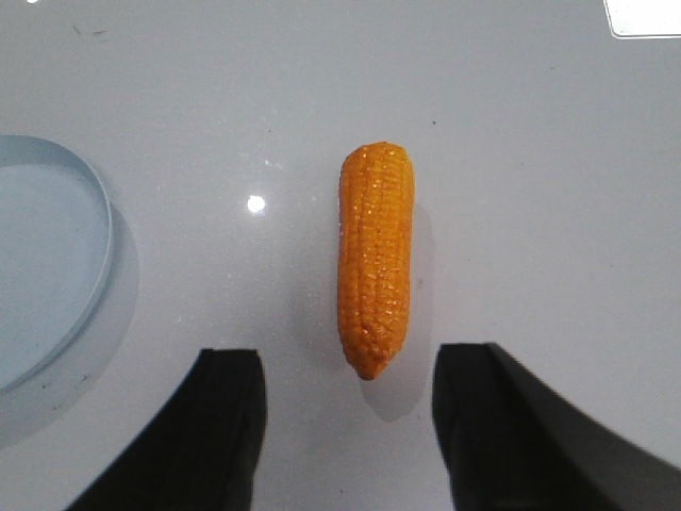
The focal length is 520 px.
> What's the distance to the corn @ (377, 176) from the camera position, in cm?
27.8
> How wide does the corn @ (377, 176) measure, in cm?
3.6
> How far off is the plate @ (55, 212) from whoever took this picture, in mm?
350
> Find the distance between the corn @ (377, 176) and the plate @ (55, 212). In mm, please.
220
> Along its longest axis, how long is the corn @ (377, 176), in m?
0.126
